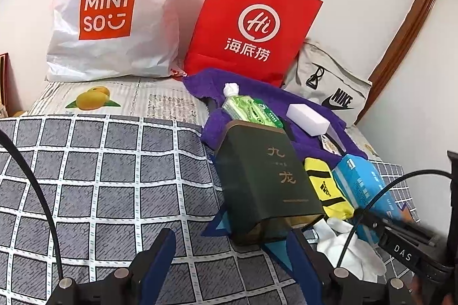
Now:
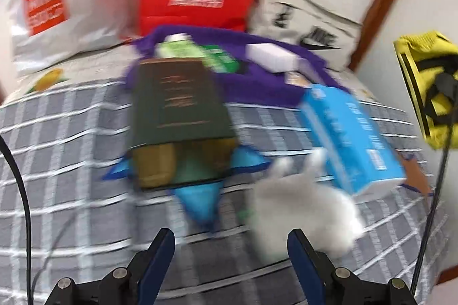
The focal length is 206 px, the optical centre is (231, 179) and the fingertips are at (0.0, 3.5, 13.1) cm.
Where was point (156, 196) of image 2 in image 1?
[248, 250]
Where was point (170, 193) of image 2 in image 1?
[258, 248]
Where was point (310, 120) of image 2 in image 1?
[344, 187]
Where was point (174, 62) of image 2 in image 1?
[263, 130]
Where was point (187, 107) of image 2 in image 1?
[291, 185]
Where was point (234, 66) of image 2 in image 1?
[281, 126]
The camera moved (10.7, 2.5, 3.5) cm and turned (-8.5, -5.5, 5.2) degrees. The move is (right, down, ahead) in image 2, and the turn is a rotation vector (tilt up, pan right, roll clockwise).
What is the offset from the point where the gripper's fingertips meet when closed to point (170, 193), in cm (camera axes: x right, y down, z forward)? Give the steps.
Match in image 1: (258, 248)
Lens distortion: small
Corrected for the turn = (258, 248) rotated by (8.5, 5.5, -5.2) degrees = (282, 213)
Shift in x = 282 - 170 = 112 px
Pixels from centre = 282 - 231 = 51 px
Depth = (focal length * move right - pixels from centre * move ahead) / shift = (206 * 10.7 - 51 * 3.5) / 112 = (2204.2 - 178.5) / 112 = 2025.7 / 112 = 18.1 cm
Right of the camera = (x - centre x) * depth / focal length = (170 - 231) * 18.1 / 206 = -5.4 cm
Down from the camera = (y - centre y) * depth / focal length = (193 - 179) * 18.1 / 206 = 1.2 cm
From the fingertips = (right, down, depth) - fingertips = (-5.4, 1.2, 18.1) - (0.0, 3.5, 13.1) = (-5.4, -2.3, 5.0) cm
Between the fingers? no
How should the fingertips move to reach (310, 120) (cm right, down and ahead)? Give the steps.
Match in image 1: (344, 187)
Lens distortion: too large to triangulate
Estimated depth ~ 25.5 cm
Right of the camera ~ 10.7 cm
Down from the camera ~ -7.9 cm
From the fingertips = (right, down, depth) - fingertips = (10.7, -7.9, 25.5) - (0.0, 3.5, 13.1) = (10.7, -11.4, 12.4) cm
Between the fingers? no
